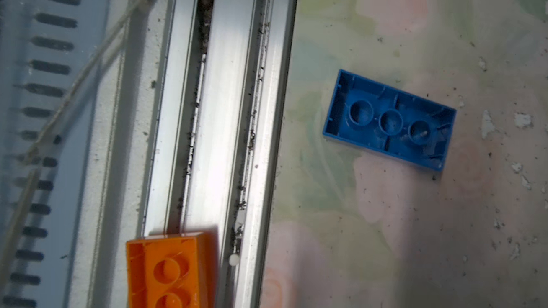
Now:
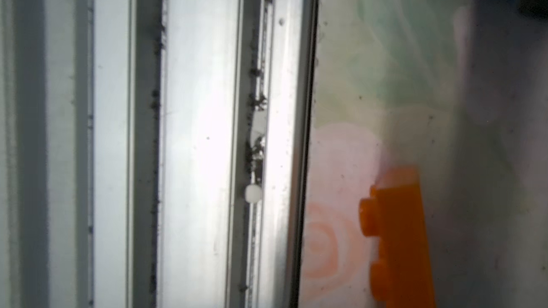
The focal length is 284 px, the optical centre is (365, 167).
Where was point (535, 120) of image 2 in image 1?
[402, 220]
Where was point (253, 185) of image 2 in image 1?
[234, 254]
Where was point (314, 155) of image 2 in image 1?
[271, 239]
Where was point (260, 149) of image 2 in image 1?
[240, 232]
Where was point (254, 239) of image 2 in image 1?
[232, 288]
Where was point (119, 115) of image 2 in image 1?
[161, 215]
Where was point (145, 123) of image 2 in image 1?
[174, 220]
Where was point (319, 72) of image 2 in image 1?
[276, 192]
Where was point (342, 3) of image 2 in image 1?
[291, 155]
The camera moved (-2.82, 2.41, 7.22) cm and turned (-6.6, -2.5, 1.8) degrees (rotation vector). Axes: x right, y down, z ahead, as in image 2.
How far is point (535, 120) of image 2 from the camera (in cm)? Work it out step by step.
Match in image 1: (402, 220)
Lens distortion: small
Corrected for the turn = (402, 220) rotated by (6.6, 2.5, -1.8) degrees = (415, 186)
Disparity in x = 415 − 535 = -120 px
Pixels from centre = 415 − 365 = 50 px
Depth = (focal length × move right − pixels from centre × move ahead) ÷ disparity = (284 × (-2.82) − 50 × 7.22) ÷ (-120) = (-800.88 − 361) ÷ (-120) = -1161.88 ÷ (-120) = 9.7 cm
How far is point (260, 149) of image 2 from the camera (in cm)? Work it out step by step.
Match in image 1: (240, 232)
Lens distortion: small
Corrected for the turn = (240, 232) rotated by (6.6, 2.5, -1.8) degrees = (258, 201)
Disparity in y = 201 − 149 = 52 px
Pixels from centre = 201 − 167 = 34 px
Depth = (focal length × move down − pixels from centre × move ahead) ÷ disparity = (284 × 2.41 − 34 × 7.22) ÷ 52 = (684.44 − 245.48) ÷ 52 = 438.96 ÷ 52 = 8.4 cm
